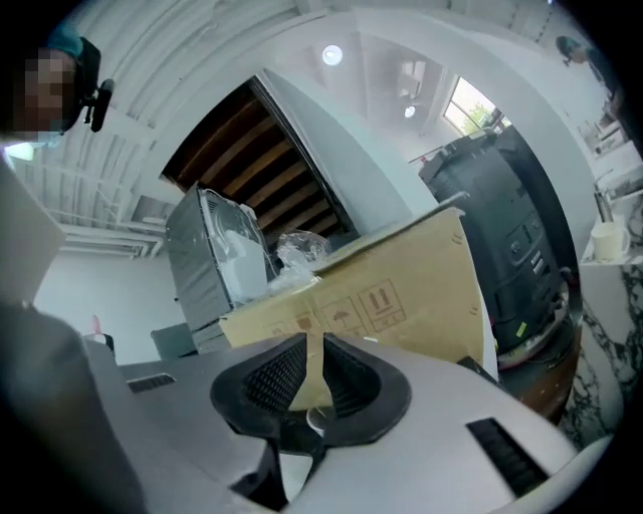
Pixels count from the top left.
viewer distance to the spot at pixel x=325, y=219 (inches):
84.1
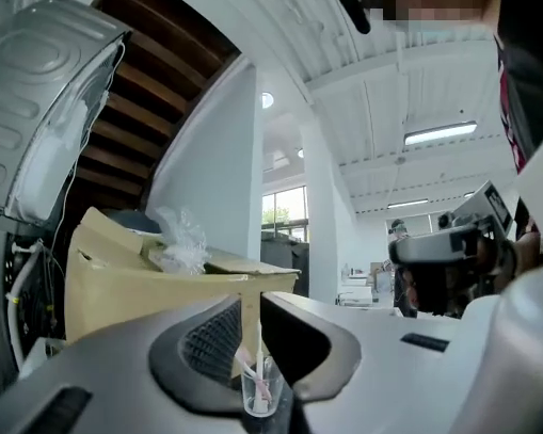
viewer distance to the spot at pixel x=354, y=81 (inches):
49.1
